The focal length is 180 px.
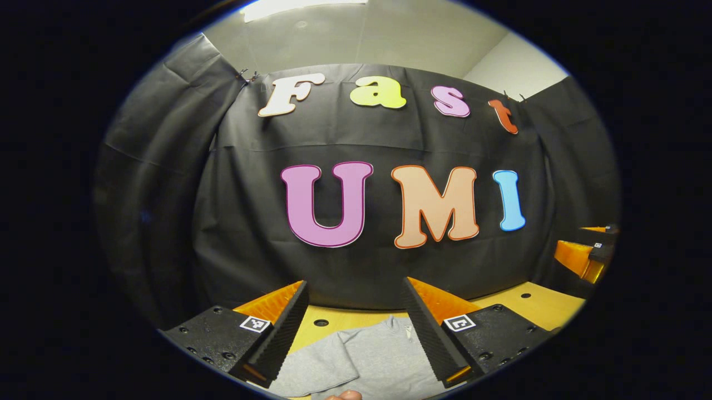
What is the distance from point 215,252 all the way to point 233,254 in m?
0.08

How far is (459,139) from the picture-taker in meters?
0.58

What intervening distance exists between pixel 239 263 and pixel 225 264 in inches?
2.63

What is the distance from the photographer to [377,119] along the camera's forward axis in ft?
1.95

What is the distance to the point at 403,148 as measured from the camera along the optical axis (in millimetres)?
583

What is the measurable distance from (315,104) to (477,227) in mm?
813

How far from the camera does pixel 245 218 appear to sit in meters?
0.56

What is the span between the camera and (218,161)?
1.791 feet

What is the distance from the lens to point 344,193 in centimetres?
55.7

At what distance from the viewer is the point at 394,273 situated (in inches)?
21.86

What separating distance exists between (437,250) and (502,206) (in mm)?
328

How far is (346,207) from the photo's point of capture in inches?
21.86

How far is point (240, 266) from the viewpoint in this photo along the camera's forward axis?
0.53 meters

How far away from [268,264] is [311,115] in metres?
0.66

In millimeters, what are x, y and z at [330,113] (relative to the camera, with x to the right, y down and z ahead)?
(-99, -381, 596)

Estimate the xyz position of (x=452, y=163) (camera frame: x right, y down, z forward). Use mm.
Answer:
(349, -159, 563)

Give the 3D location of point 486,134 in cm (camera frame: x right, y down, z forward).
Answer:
(56.4, -33.0, 56.5)

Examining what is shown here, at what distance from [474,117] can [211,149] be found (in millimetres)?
1164
